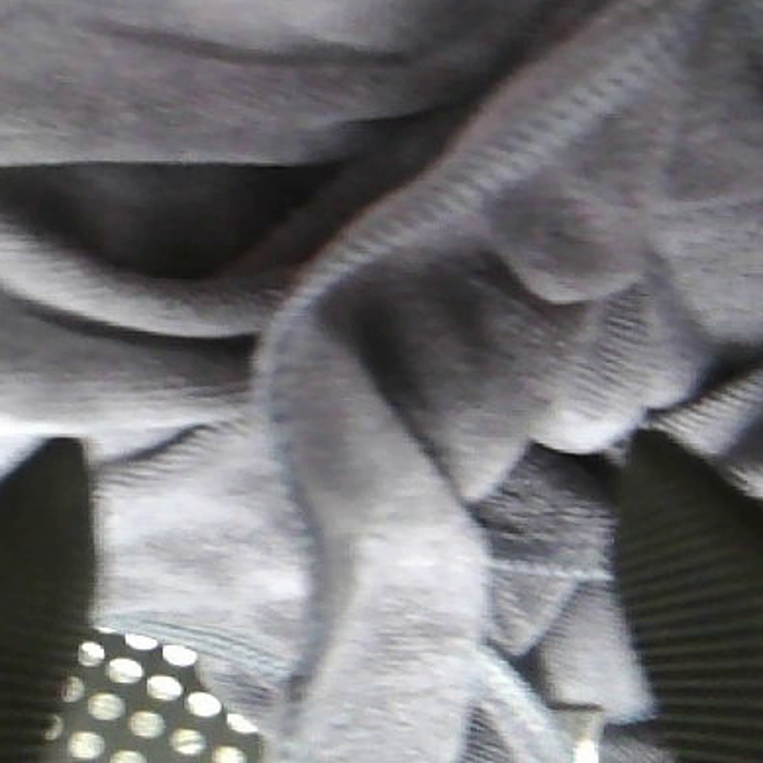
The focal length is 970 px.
the perforated grey basket at x=130, y=693 is the destination; in depth from the camera, the dark grey-purple towel at x=375, y=214 goes farther
To bring the perforated grey basket at x=130, y=693 to the horizontal middle of the image, push it to the right.
Left/right direction to push the perforated grey basket at x=130, y=693 to the dark grey-purple towel at x=375, y=214: right.
The answer for where the perforated grey basket at x=130, y=693 is vertically in the image relative to the dark grey-purple towel at x=375, y=214 is down.
